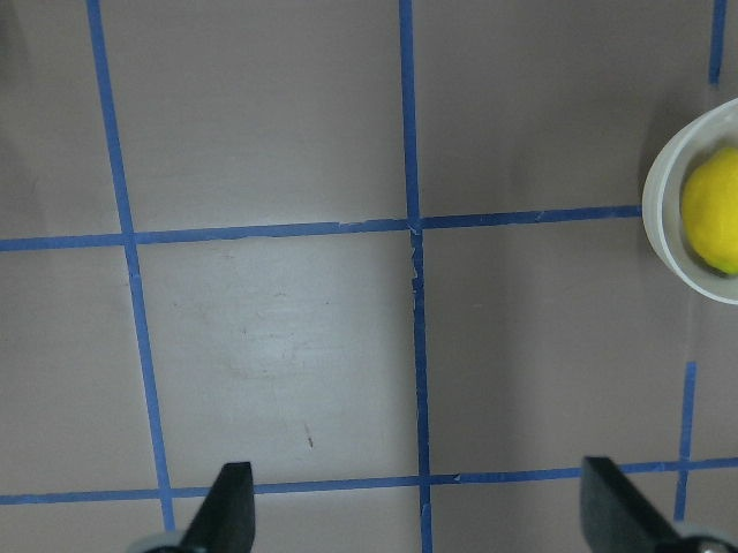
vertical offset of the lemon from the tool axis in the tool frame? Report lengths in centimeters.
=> up 9.6
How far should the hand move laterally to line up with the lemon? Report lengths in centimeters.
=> right 23.7
